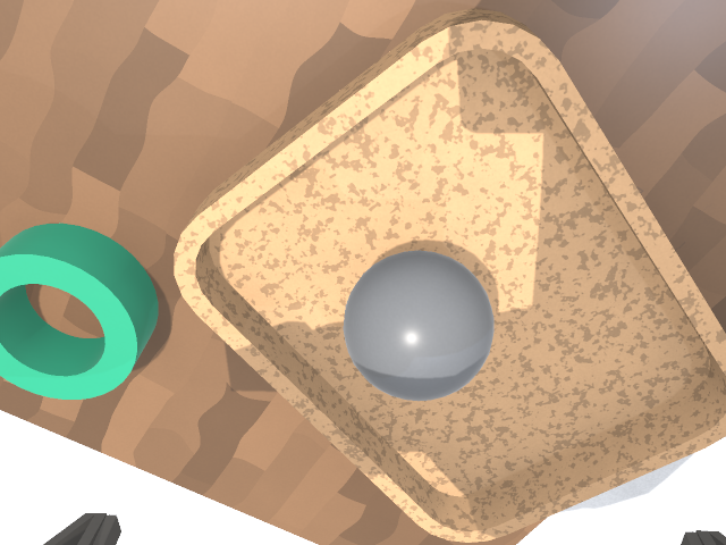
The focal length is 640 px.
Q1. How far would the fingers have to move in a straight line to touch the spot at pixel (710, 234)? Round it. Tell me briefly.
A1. The Euclidean distance from the gripper fingertips to the spot at pixel (710, 234) is 13 centimetres.

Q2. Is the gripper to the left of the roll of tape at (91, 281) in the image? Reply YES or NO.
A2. NO

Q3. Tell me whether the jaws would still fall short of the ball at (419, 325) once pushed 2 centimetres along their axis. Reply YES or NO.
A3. YES

